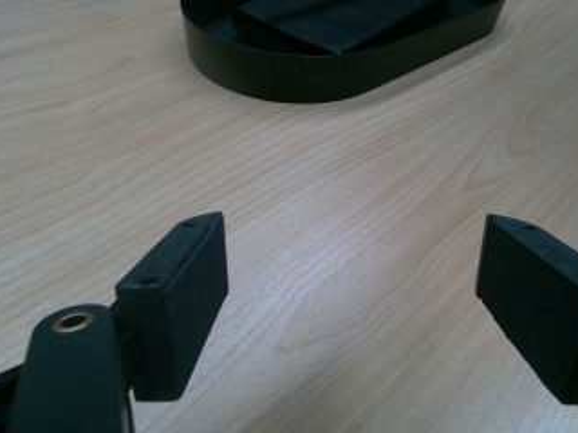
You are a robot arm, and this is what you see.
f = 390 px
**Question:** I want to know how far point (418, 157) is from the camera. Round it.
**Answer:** Along the camera's viewing axis, point (418, 157) is 21 centimeters out.

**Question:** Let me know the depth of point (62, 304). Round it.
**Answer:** Along the camera's viewing axis, point (62, 304) is 15 centimeters out.

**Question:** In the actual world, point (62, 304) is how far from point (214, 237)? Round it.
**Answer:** Taking depth into account, point (62, 304) and point (214, 237) are 9 centimeters apart.

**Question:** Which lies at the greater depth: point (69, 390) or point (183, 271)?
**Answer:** For point (69, 390) versus point (183, 271), the deeper object is point (183, 271).

